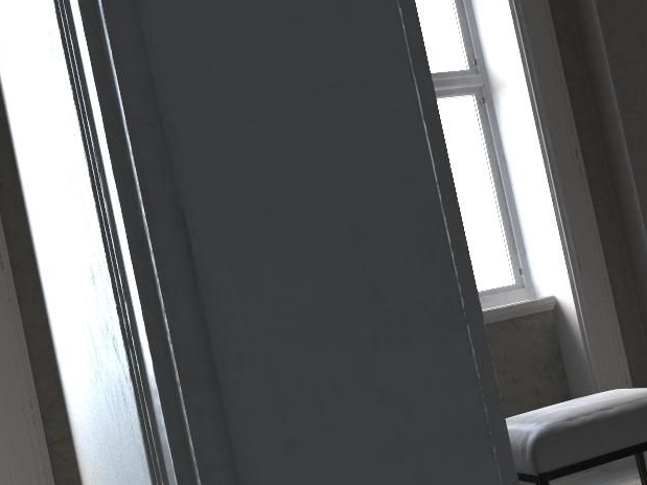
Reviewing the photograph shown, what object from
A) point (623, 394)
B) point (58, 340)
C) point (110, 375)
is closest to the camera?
point (110, 375)

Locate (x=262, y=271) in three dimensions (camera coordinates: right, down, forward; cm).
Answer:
(-4, 2, 58)

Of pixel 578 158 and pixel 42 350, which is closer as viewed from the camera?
pixel 42 350

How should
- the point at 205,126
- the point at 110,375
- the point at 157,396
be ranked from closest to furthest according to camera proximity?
the point at 205,126, the point at 157,396, the point at 110,375

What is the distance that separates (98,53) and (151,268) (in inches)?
5.6

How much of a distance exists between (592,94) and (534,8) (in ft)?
1.71

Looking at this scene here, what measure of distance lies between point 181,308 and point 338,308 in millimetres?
96

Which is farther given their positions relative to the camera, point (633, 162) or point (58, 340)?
point (633, 162)

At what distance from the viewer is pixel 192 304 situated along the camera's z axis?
0.58m

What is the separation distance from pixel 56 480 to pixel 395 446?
3.37m

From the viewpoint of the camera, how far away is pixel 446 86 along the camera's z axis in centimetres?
487

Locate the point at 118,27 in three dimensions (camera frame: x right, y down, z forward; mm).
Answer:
(-125, -132, 597)

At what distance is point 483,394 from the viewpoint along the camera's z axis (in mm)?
611

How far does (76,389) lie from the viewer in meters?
2.38

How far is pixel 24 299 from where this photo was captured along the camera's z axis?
12.4ft

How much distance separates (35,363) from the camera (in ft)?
12.3

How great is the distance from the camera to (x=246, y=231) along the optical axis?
581mm

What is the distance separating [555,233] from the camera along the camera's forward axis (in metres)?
4.54

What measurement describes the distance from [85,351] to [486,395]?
1.25 m

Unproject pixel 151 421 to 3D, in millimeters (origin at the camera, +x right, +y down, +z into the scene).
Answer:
(-126, 132, 693)

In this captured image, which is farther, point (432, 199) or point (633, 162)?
point (633, 162)

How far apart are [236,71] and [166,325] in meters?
0.16

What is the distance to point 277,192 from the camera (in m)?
0.59
